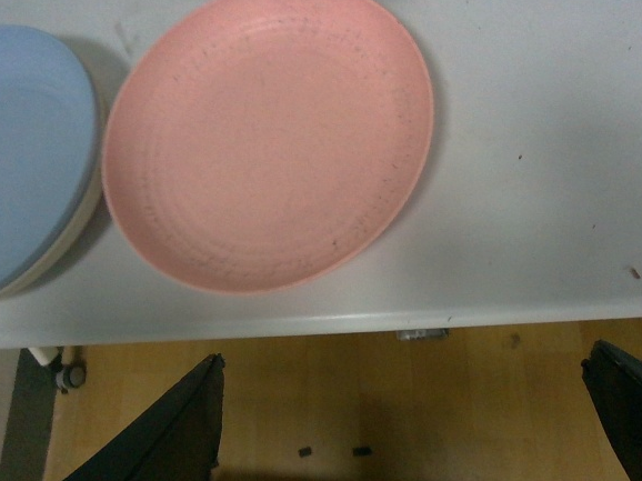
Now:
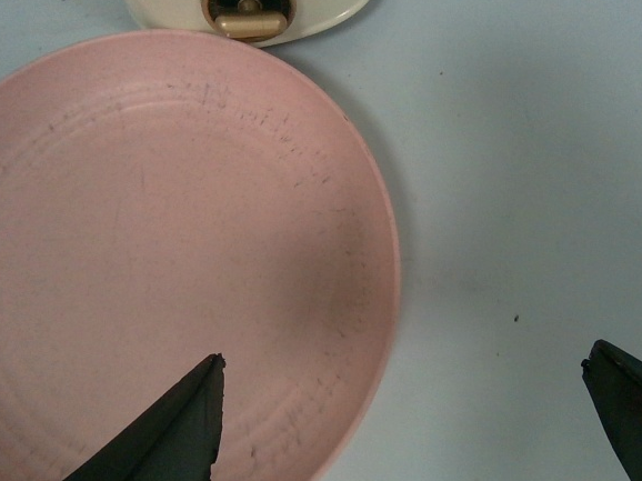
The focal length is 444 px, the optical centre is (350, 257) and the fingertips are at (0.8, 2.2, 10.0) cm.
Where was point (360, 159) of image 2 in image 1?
[408, 51]
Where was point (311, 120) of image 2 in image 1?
[375, 32]
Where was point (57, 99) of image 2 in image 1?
[208, 34]
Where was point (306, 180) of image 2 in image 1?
[371, 74]
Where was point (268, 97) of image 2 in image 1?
[346, 21]
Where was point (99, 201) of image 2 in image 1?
[234, 97]
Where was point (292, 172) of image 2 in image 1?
[362, 70]
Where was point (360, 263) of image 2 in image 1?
[407, 120]
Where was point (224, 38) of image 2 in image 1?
out of view
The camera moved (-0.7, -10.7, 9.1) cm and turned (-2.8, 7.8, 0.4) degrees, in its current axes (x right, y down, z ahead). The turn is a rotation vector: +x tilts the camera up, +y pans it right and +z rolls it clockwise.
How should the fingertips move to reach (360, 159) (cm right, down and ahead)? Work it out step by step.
Same point in image 1: (408, 51)
Lens distortion: small
Corrected for the turn = (408, 51) rotated by (2.8, -7.8, -0.4) degrees = (346, 26)
Shift in y = 26 − 159 = -133 px
Pixels from centre = 26 − 257 = -231 px
Depth = (focal length × move down − pixels from centre × move ahead) / shift = (444 × (-10.7) − (-231) × 9.1) / (-133) = (-4750.8 − (-2102.1)) / (-133) = -2648.7 / (-133) = 19.9 cm
Right of the camera = (x − centre x) × depth / focal length = (360 − 350) × 19.9 / 444 = 0.4 cm
Down from the camera = (y − centre y) × depth / focal length = (159 − 257) × 19.9 / 444 = -4.4 cm
From the fingertips = (right, down, depth) − fingertips = (0.4, -4.4, 19.9) − (0.8, 2.2, 10.0) = (-0.4, -6.6, 9.9) cm
If I closed now, would that point be between the fingertips? no
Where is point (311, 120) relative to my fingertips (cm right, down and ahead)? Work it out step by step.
Same point in image 1: (375, 32)
Lens distortion: small
Corrected for the turn = (375, 32) rotated by (2.8, -7.8, -0.4) degrees = (313, 4)
Shift in y = 4 − 120 = -116 px
Pixels from centre = 4 − 257 = -253 px
Depth = (focal length × move down − pixels from centre × move ahead) / shift = (444 × (-10.7) − (-253) × 9.1) / (-116) = (-4750.8 − (-2302.3)) / (-116) = -2448.5 / (-116) = 21.1 cm
Right of the camera = (x − centre x) × depth / focal length = (311 − 350) × 21.1 / 444 = -1.9 cm
Down from the camera = (y − centre y) × depth / focal length = (120 − 257) × 21.1 / 444 = -6.5 cm
From the fingertips = (right, down, depth) − fingertips = (-1.9, -6.5, 21.1) − (0.8, 2.2, 10.0) = (-2.7, -8.7, 11.1) cm
If I closed now, would that point be between the fingertips? no
